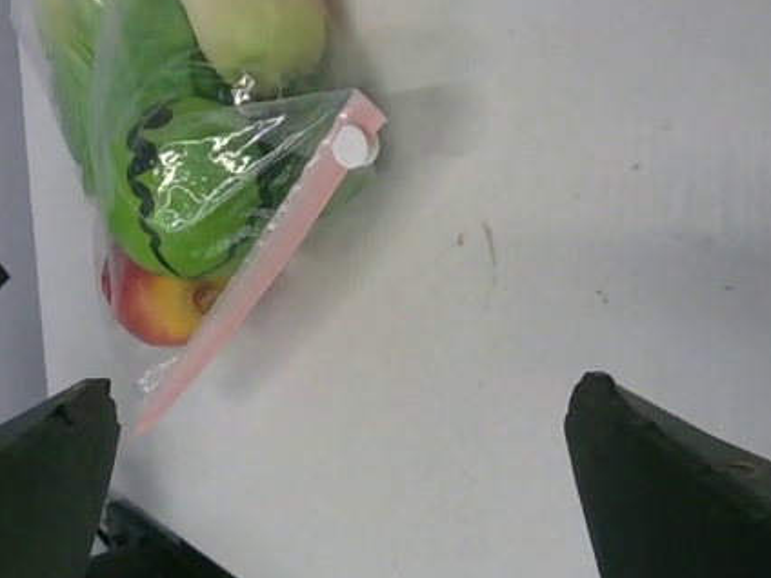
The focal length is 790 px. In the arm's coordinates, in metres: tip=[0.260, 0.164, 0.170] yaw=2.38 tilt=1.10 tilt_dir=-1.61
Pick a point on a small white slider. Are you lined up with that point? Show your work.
Small white slider: at (351, 146)
Spot straight below the gripper: (727, 304)
Offset right in the image ≈ -0.113 m
Offset up in the image ≈ 0.049 m
Image right, in the arm's axes = (cos(yaw), sin(yaw)) = (cos(2.38), sin(2.38)) = (-0.724, 0.690)
Image up, in the arm's axes = (-sin(yaw), cos(yaw)) = (-0.690, -0.724)
Move = offset right * image right + offset up * image up = -0.113 * (-0.724, 0.690) + 0.049 * (-0.690, -0.724) = (0.048, -0.113) m
New position = tip + move = (0.260, 0.164) + (0.048, -0.113) = (0.308, 0.051) m
Length of the move = sqrt(0.048^2 + (-0.113)^2) = 0.123 m
Lined up (within 0.02 m)? 0.123 >= 0.02, so no
